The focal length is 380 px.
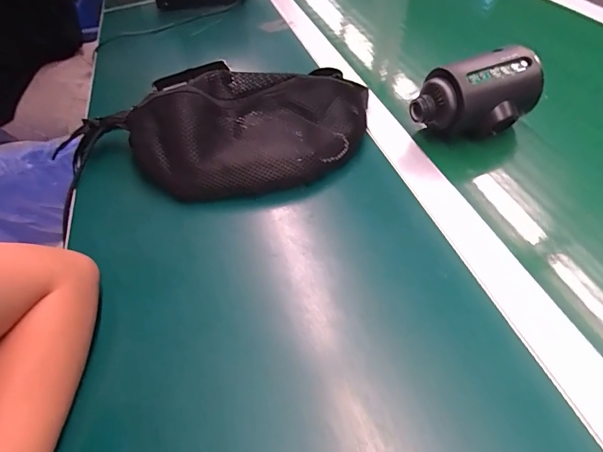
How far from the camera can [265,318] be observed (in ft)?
1.015

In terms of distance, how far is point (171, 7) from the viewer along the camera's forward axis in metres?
0.793

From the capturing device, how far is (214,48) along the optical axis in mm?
715

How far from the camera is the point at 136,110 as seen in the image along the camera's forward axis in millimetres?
426

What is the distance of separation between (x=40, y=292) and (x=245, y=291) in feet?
0.491

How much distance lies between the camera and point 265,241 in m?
0.356

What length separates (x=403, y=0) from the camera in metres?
1.284

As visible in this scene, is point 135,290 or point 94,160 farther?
point 94,160

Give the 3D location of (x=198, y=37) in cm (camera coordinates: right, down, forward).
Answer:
(-19.5, -35.4, 70.6)

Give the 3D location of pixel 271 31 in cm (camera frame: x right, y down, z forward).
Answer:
(-5.5, -34.2, 66.6)

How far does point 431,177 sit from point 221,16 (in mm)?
531

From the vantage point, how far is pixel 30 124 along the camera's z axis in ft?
2.935

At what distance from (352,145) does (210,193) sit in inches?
6.30

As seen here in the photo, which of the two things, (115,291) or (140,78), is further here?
(140,78)

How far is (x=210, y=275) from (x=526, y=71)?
0.371m

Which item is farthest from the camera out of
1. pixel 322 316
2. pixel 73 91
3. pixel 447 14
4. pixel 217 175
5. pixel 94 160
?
pixel 447 14

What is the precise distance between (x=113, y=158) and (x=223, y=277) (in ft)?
0.794

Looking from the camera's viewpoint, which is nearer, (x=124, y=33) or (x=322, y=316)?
(x=322, y=316)

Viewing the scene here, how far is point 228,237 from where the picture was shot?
36.2cm

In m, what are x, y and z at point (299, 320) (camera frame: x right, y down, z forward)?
(-0.002, 0.076, 0.303)

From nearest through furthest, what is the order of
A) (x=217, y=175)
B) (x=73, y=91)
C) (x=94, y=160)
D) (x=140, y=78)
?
(x=217, y=175) → (x=94, y=160) → (x=140, y=78) → (x=73, y=91)

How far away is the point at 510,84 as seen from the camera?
0.396 meters

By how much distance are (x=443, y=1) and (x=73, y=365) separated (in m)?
1.460
